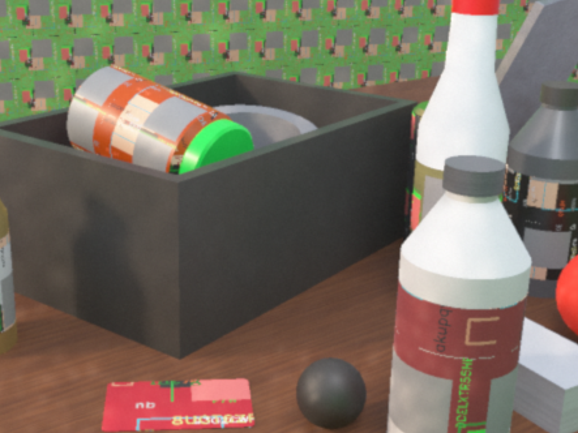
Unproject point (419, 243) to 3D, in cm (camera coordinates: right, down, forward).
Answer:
(6.6, 1.4, 47.1)

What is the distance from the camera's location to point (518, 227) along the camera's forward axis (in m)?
0.700

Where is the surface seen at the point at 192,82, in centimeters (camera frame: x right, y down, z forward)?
(-8.7, -12.1, 83.7)

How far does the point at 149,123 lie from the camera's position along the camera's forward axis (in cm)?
62.9

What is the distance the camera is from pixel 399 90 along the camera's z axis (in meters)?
1.416

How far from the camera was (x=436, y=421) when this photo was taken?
1.581ft

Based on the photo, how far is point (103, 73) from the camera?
0.667m

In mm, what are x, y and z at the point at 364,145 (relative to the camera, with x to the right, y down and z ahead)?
(59, -56, 730)

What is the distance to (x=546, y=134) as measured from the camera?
2.223 feet

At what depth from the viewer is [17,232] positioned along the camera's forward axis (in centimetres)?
66.5

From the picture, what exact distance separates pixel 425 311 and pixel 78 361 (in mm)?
241

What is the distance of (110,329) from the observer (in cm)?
63.0

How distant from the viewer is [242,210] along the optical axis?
0.616 m
